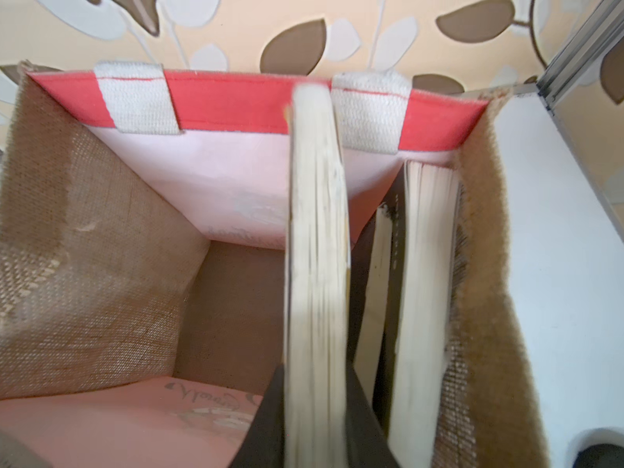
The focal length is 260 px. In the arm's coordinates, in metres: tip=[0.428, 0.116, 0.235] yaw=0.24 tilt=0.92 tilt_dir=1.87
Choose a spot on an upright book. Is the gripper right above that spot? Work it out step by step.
Upright book: pixel (316, 242)
Where the gripper would land: (309, 378)
Offset right in the picture: about 0.004 m
Offset up in the picture: about 0.035 m
Picture right, in the arm's axes = (cos(yaw), sin(yaw)) = (cos(0.24), sin(0.24)) = (0.971, 0.238)
Picture up, in the arm's axes = (-sin(yaw), cos(yaw)) = (-0.238, 0.971)
Move = offset right * picture right + offset up * picture up = 0.004 * (0.971, 0.238) + 0.035 * (-0.238, 0.971) = (-0.004, 0.035) m
Goal = tip + move = (0.428, 0.116) + (-0.004, 0.035) = (0.424, 0.151) m
Length of the move = sqrt((-0.004)^2 + 0.035^2) = 0.035 m
Lined up (within 0.02 m)? 0.035 >= 0.02, so no
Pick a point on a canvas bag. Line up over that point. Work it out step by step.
Canvas bag: pixel (70, 263)
Where the gripper would land: (309, 378)
Offset right in the picture: about -0.145 m
Offset up in the picture: about 0.054 m
Picture right, in the arm's axes = (cos(yaw), sin(yaw)) = (cos(0.24), sin(0.24)) = (0.971, 0.238)
Picture up, in the arm's axes = (-sin(yaw), cos(yaw)) = (-0.238, 0.971)
Move = offset right * picture right + offset up * picture up = -0.145 * (0.971, 0.238) + 0.054 * (-0.238, 0.971) = (-0.154, 0.018) m
Goal = tip + move = (0.428, 0.116) + (-0.154, 0.018) = (0.274, 0.134) m
Length of the move = sqrt((-0.154)^2 + 0.018^2) = 0.155 m
Lined up already (within 0.02 m)? 0.155 >= 0.02, so no
